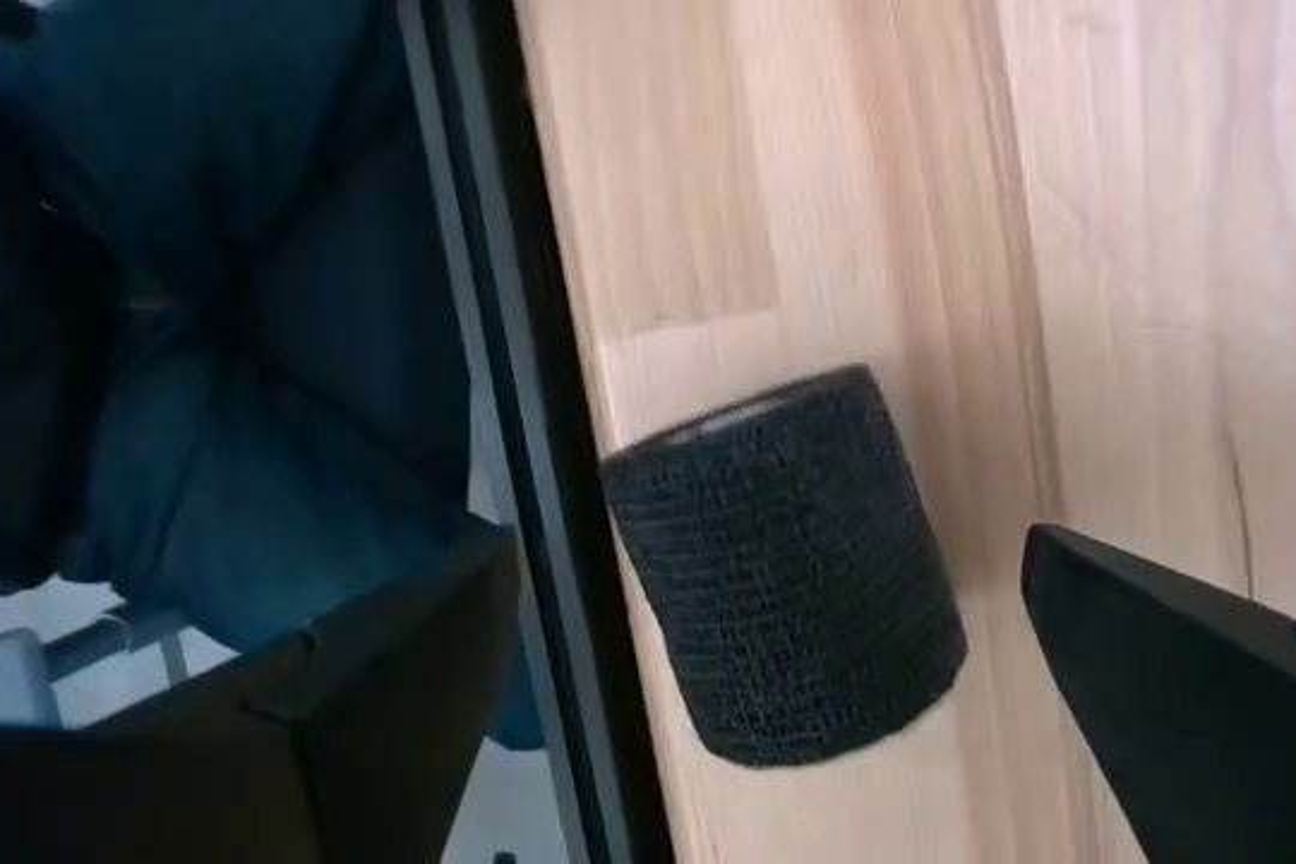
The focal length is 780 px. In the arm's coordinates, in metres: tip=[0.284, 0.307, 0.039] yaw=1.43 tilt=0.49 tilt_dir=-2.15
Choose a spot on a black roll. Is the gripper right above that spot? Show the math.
Black roll: at (766, 505)
Going straight down, the gripper lands at: (781, 564)
Error right in the picture: about -0.002 m
Error up in the picture: about 0.009 m
Picture right, in the arm's axes = (cos(yaw), sin(yaw)) = (cos(1.43), sin(1.43)) = (0.140, 0.990)
Picture up, in the arm's axes = (-sin(yaw), cos(yaw)) = (-0.990, 0.140)
Move = error right * picture right + error up * picture up = -0.002 * (0.140, 0.990) + 0.009 * (-0.990, 0.140) = (-0.009, -0.001) m
Target = tip + move = (0.284, 0.307) + (-0.009, -0.001) = (0.275, 0.306) m
Distance to move = sqrt((-0.009)^2 + (-0.001)^2) = 0.009 m
Lined up (within 0.02 m)? 0.009 < 0.02, so yes
